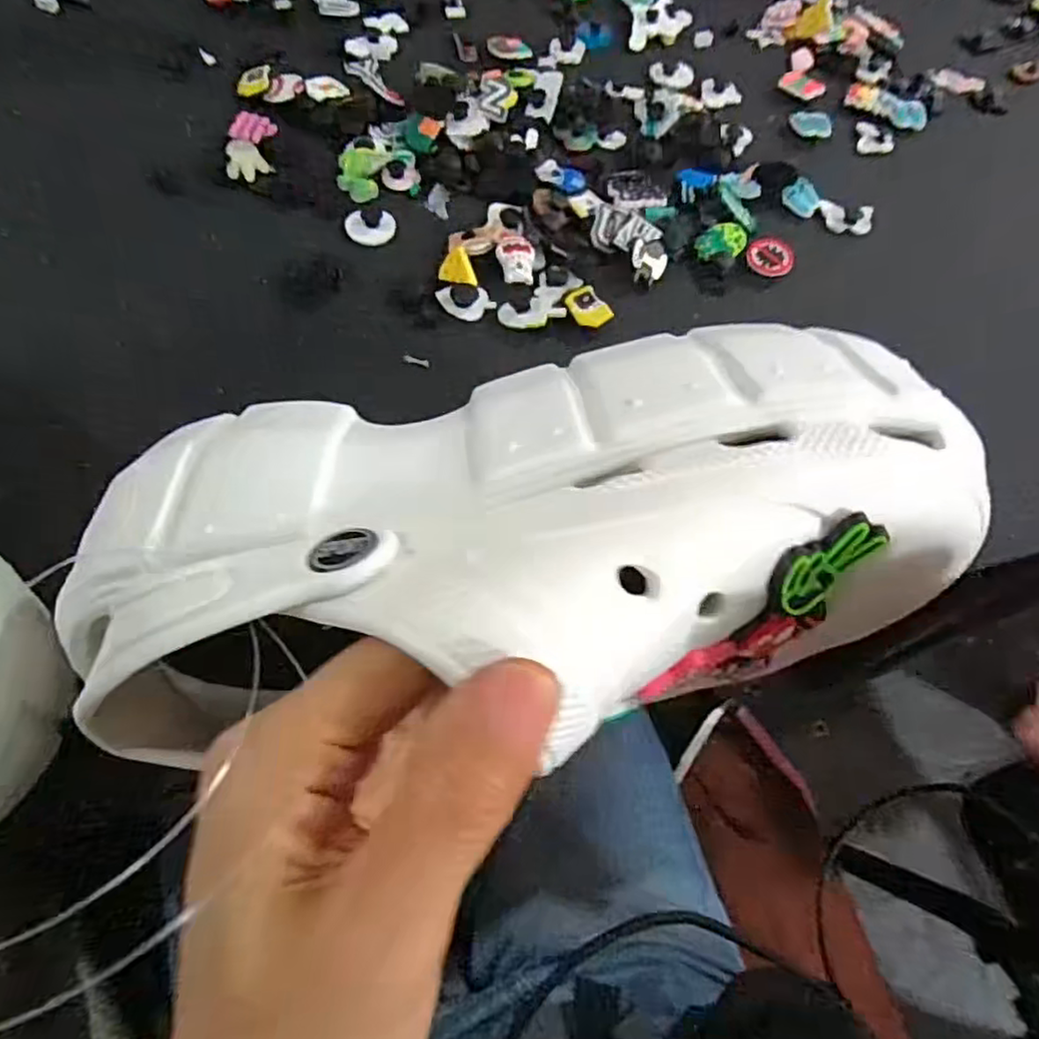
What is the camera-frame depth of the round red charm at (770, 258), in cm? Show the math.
Opposite edges: (744, 257), (795, 257)
Real span parallel to the image plane ~ 2.8 cm
Span in pixels = 795 - 744 = 51 px
Focal length ~ 660 px
Distance = focal length * real span / span in pixels = 660 * 2.8 / 51 = 36.2 cm
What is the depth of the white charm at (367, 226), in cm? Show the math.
Opposite edges: (343, 228), (397, 228)
Real span parallel to the image plane ~ 2.9 cm
Span in pixels = 397 - 343 = 54 px
Distance = focal length * real span / span in pixels = 660 * 2.9 / 54 = 35.4 cm
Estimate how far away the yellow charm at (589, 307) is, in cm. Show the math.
Opposite edges: (570, 290), (603, 326)
Real span parallel to the image plane ~ 2.5 cm
Span in pixels = sqrt((603 - 570)**2 + (326 - 290)**2) = 49 px
Distance = focal length * real span / span in pixels = 660 * 2.5 / 49 = 33.7 cm
